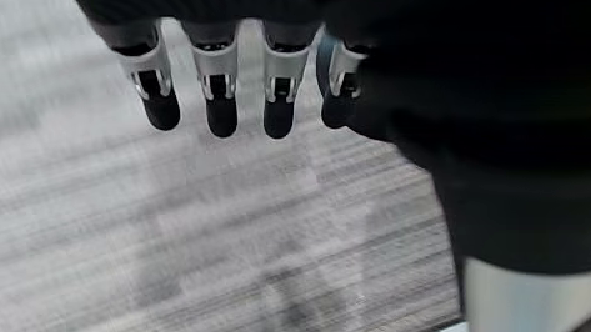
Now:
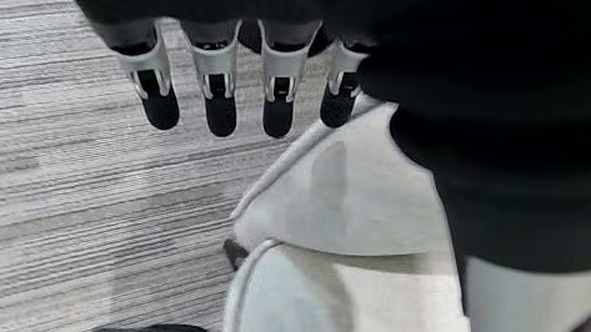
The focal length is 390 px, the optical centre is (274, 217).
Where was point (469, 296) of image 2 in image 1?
on the gripper
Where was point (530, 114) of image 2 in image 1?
on the gripper
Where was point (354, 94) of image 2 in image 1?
on the gripper
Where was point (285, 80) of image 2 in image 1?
on the gripper
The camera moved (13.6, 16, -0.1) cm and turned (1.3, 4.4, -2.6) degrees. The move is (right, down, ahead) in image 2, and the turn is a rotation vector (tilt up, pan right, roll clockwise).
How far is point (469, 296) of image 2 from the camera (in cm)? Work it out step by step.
In image 1: it moves with the camera, so can't triangulate
Depth ~ 7.5 cm
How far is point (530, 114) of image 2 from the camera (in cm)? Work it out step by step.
In image 1: it moves with the camera, so can't triangulate
Depth ~ 4.8 cm
